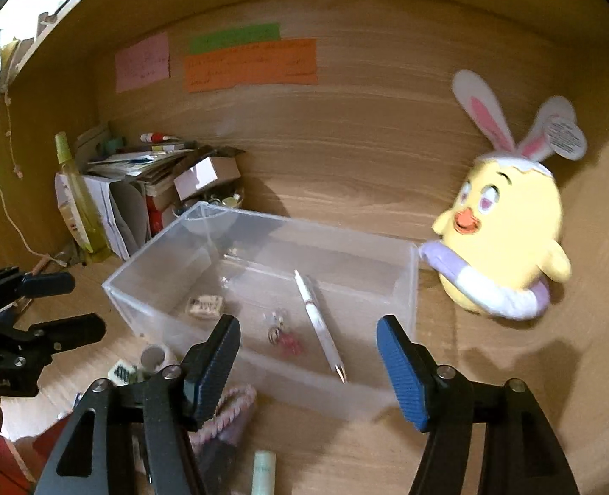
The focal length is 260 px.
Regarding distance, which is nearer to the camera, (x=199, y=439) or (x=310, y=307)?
(x=199, y=439)

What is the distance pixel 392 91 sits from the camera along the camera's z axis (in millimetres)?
268

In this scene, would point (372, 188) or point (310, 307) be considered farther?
point (372, 188)

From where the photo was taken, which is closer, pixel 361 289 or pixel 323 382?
pixel 323 382

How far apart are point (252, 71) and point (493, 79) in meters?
0.31

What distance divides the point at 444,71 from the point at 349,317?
1.027 ft

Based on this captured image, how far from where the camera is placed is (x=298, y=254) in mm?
297

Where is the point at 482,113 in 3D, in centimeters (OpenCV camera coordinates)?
(20.3, -15.5, 21.9)

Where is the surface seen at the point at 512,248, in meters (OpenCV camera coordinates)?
(0.187, -0.001, 0.180)

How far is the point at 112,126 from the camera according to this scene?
38.8 cm

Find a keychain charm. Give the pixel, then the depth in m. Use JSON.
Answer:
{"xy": [282, 339], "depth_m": 0.240}

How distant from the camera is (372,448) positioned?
0.15 m

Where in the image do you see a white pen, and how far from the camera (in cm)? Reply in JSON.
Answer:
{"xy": [317, 319], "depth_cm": 24.7}

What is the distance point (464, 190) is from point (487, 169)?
4.3cm

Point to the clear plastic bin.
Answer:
(409, 287)

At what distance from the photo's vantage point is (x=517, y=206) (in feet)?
0.58

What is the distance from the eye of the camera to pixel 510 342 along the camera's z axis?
0.709ft

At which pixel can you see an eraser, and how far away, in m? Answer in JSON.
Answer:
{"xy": [204, 306], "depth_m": 0.256}

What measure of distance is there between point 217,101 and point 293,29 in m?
0.15

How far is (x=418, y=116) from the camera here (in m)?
0.28

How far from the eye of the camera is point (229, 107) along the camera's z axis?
33.3cm
